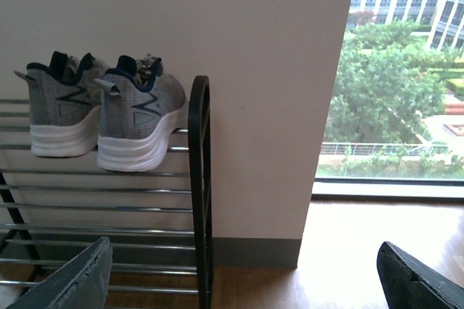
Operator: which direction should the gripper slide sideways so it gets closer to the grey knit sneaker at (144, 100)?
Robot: left
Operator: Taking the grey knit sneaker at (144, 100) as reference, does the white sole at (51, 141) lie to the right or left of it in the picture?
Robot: left
